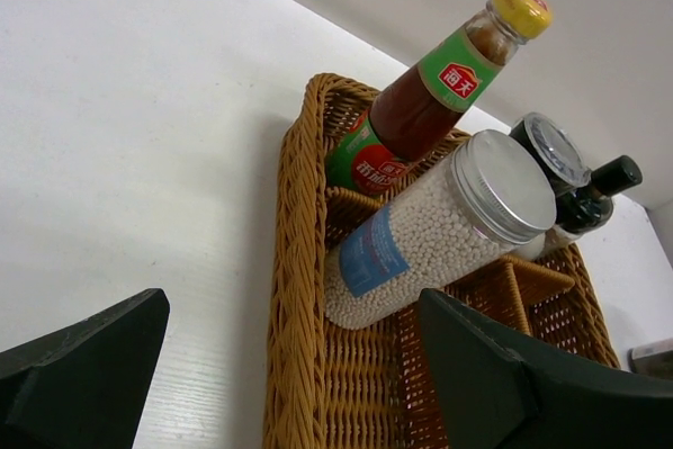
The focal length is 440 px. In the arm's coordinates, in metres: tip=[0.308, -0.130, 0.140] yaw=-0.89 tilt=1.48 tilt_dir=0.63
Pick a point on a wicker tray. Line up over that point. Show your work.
Wicker tray: at (356, 441)
Spot straight below the gripper: (180, 392)
Gap right in the picture ≈ 0.111 m
Gap up in the picture ≈ -0.018 m
Picture right, in the arm's axes = (cos(yaw), sin(yaw)) = (cos(-0.89), sin(-0.89)) = (0.629, -0.777)
Picture up, in the arm's axes = (-sin(yaw), cos(yaw)) = (0.777, 0.629)
Move = gap right · picture right + gap up · picture up = 0.111 · (0.629, -0.777) + (-0.018) · (0.777, 0.629) = (0.056, -0.098) m
New position = tip + move = (0.308, -0.130) + (0.056, -0.098) = (0.364, -0.228) m
Length of the move = √(0.056² + (-0.098)²) = 0.113 m
Already lined up (within 0.02 m)? 0.113 ≥ 0.02, so no
